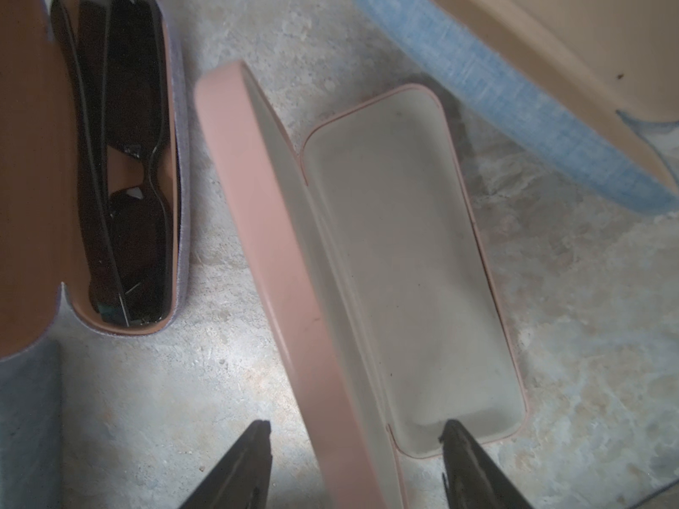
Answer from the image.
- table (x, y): (619, 352)
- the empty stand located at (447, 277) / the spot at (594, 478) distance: No empty stand in view.
